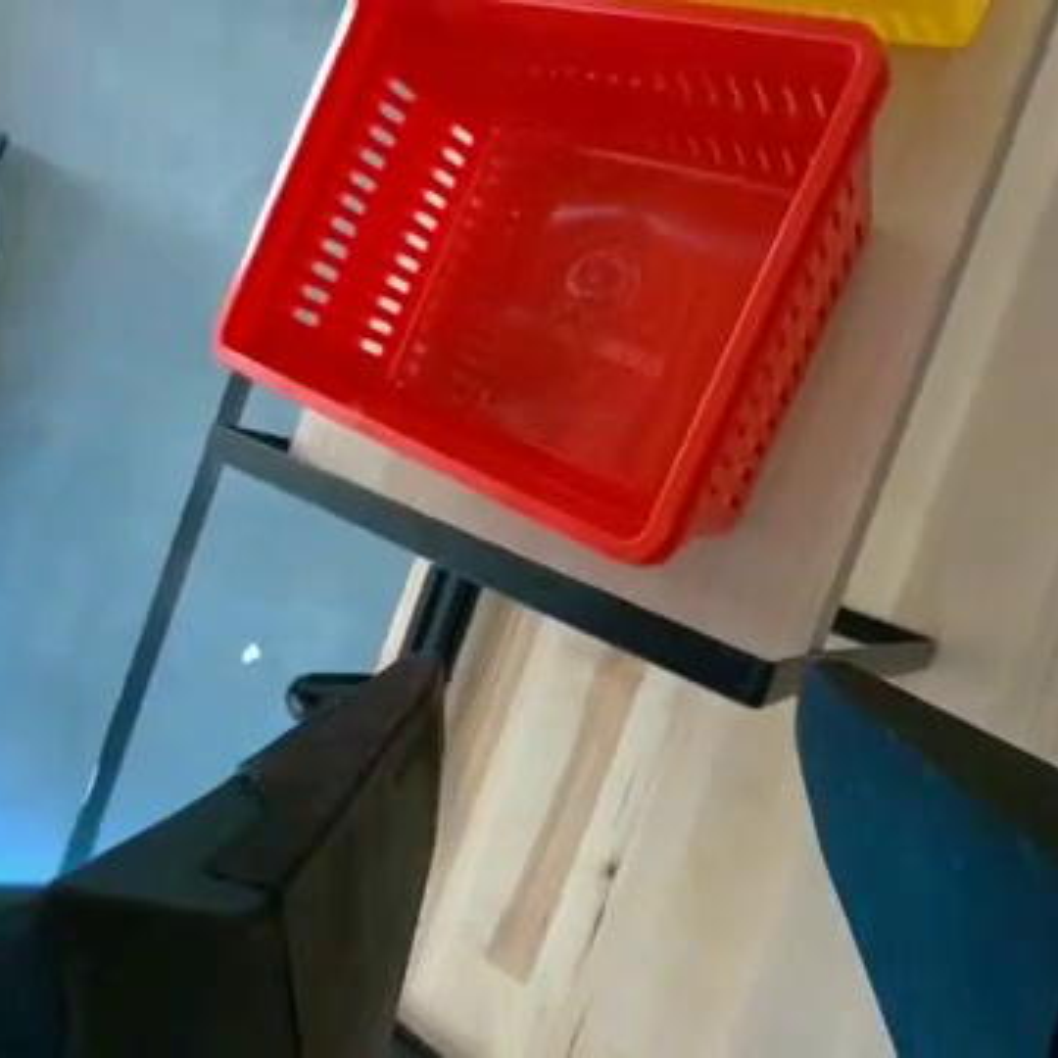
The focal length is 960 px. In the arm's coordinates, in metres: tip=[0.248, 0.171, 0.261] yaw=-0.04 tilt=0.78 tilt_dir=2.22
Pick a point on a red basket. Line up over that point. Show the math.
Red basket: at (551, 263)
Spot straight below the gripper: (1000, 739)
Error right in the picture ≈ -0.090 m
Error up in the picture ≈ 0.138 m
Picture right, in the arm's axes = (cos(yaw), sin(yaw)) = (cos(-0.04), sin(-0.04)) = (0.999, -0.040)
Picture up, in the arm's axes = (-sin(yaw), cos(yaw)) = (0.040, 0.999)
Move = error right × picture right + error up × picture up = -0.090 × (0.999, -0.040) + 0.138 × (0.040, 0.999) = (-0.084, 0.141) m
Target = tip + move = (0.248, 0.171) + (-0.084, 0.141) = (0.164, 0.312) m
Distance to move = √((-0.084)² + 0.141²) = 0.164 m
Lined up before the move (within 0.02 m)? 0.164 ≥ 0.02, so no
